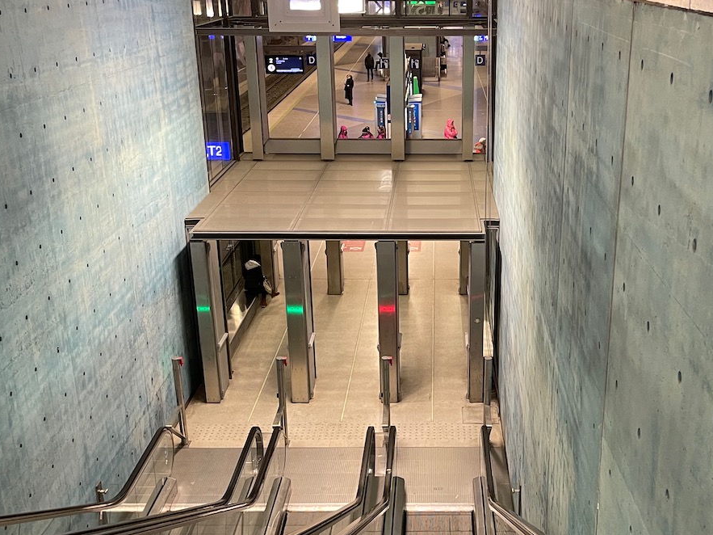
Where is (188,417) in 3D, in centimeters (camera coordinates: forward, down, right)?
(1264, 220, -245)

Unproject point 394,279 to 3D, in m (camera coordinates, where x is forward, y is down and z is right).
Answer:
(12.78, 0.18, 0.57)

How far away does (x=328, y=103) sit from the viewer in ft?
56.9

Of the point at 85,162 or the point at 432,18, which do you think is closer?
the point at 85,162

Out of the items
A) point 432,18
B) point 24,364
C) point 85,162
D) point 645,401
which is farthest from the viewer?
point 432,18

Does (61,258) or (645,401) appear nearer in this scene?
(645,401)

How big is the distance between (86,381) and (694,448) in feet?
24.8

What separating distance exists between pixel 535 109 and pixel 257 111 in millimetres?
10645

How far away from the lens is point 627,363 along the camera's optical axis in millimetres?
3610

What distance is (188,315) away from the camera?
43.1ft

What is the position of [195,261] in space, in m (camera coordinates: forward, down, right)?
(12.99, -0.07, -2.38)

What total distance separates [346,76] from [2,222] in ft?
61.9

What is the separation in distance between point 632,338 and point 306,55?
14380 millimetres

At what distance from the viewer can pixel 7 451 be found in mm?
7270

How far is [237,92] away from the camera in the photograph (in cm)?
1738

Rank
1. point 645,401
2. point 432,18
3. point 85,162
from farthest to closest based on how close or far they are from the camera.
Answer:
point 432,18, point 85,162, point 645,401

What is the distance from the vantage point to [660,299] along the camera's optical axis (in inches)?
123

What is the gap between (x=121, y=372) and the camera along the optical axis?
33.5 ft

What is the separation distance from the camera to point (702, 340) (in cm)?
259

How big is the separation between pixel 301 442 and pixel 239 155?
754cm

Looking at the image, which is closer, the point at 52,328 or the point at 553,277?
the point at 553,277

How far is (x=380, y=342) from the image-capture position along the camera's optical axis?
12861 mm

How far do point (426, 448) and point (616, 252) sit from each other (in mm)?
8056
